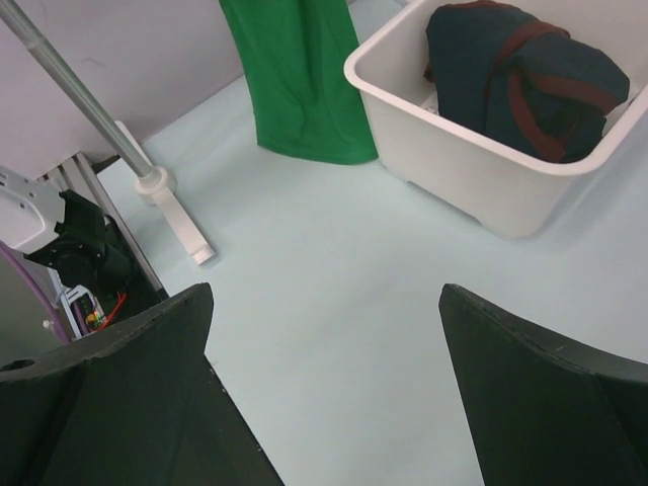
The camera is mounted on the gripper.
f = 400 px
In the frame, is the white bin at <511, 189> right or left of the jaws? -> right
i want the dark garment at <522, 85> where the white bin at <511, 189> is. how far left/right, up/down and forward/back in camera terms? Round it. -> left: 2 in, down: 5 in and back: 3 in
